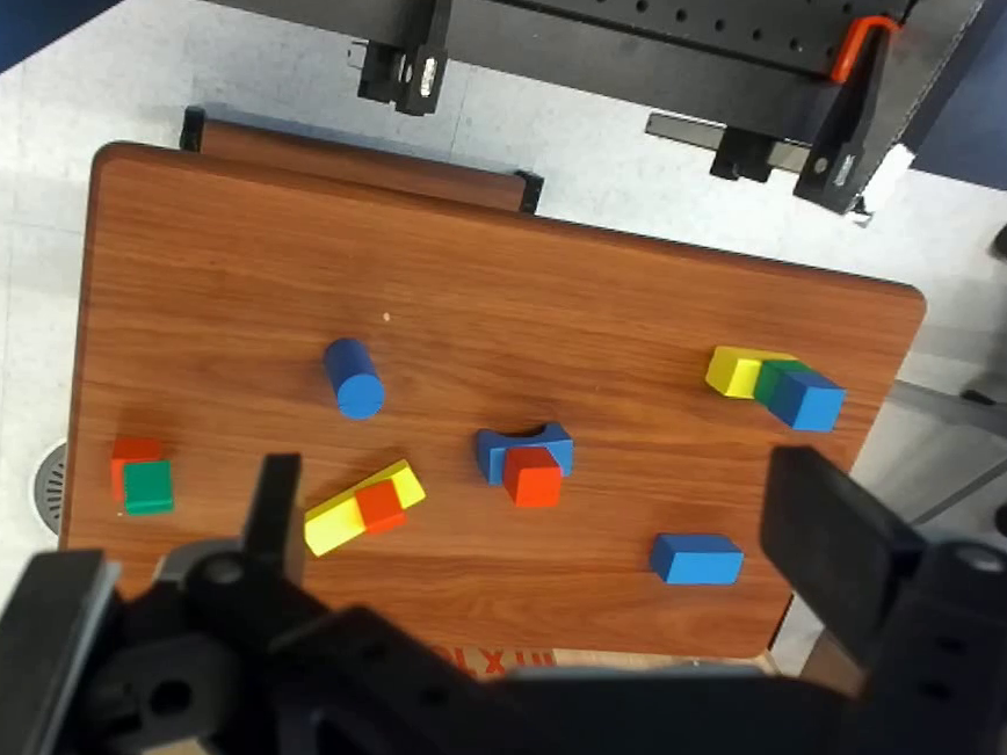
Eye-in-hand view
For a two-finger grasp, how wide is the orange block at (529, 474) in metres? Answer in JSON.
Answer:
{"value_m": 0.038}
Any idea how far the blue block at (695, 558) is from the orange block at (529, 474) in metres? Answer in JSON.
Answer:
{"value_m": 0.186}
Who is nearer to the camera, the orange block at (529, 474) or the blue block at (695, 558)? Answer in JSON.
Answer:
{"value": "orange block"}
